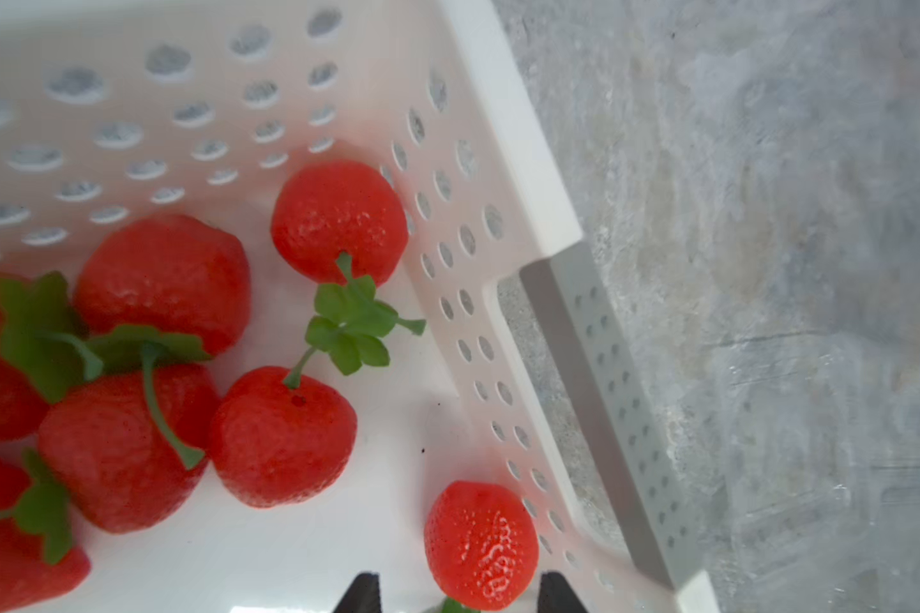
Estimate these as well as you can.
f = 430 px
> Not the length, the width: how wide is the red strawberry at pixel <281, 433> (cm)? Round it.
The red strawberry at pixel <281, 433>: about 4 centimetres.
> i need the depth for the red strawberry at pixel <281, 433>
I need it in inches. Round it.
Roughly 4 inches.
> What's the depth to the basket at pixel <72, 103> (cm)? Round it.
The basket at pixel <72, 103> sits about 8 centimetres away.
